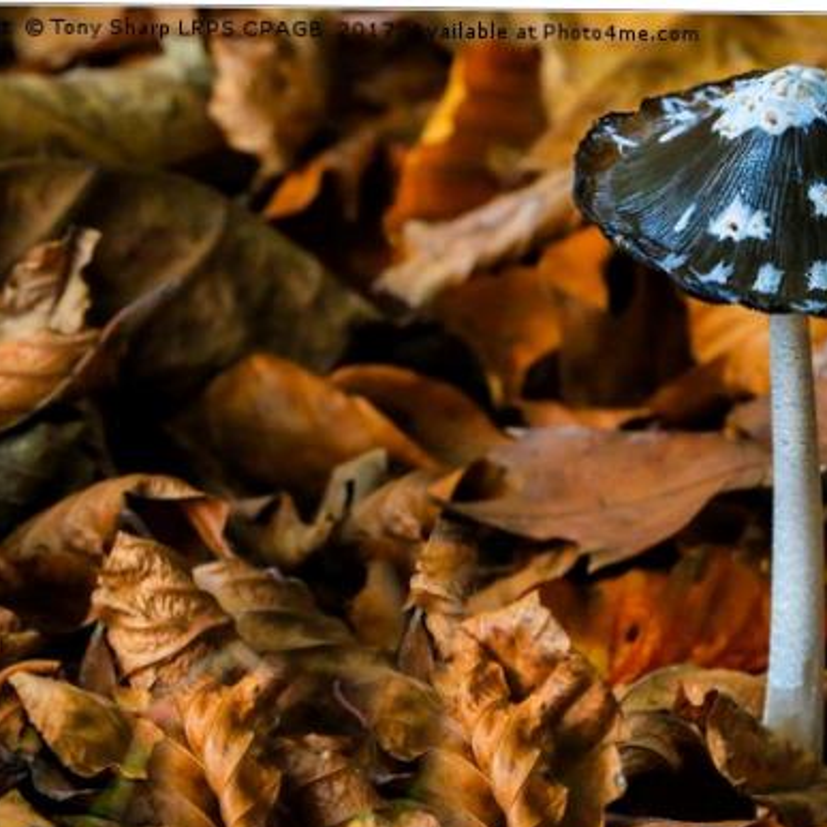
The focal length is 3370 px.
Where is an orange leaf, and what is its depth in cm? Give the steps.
Location: (471, 133)
Edge pixels: (392, 233), (526, 50)
Size in the image = sqrt((526 - 392)**2 + (233 - 50)**2) = 227 px
Physical size ~ 4.5 cm
Depth = focal length * physical size / size in the image = 3370 * 4.5 / 227 = 66.8 cm
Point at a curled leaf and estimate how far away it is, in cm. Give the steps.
Location: (607, 486)
Edge pixels: (451, 505), (763, 471)
Size in the image = sqrt((763 - 451)**2 + (505 - 471)**2) = 314 px
Physical size ~ 5.4 cm
Depth = focal length * physical size / size in the image = 3370 * 5.4 / 314 = 58.0 cm
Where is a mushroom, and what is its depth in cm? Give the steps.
Location: (791, 259)
Edge pixels: (785, 67), (817, 753)
Size in the image = sqrt((817 - 785)**2 + (753 - 67)**2) = 687 px
Physical size ~ 9.7 cm
Depth = focal length * physical size / size in the image = 3370 * 9.7 / 687 = 47.6 cm
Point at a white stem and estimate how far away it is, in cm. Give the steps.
Location: (796, 545)
Edge pixels: (791, 315), (800, 746)
Size in the image = sqrt((800 - 791)**2 + (746 - 315)**2) = 431 px
Physical size ~ 6.5 cm
Depth = focal length * physical size / size in the image = 3370 * 6.5 / 431 = 50.8 cm
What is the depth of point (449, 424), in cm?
61.5
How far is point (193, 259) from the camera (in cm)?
62.2
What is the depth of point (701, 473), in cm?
58.3
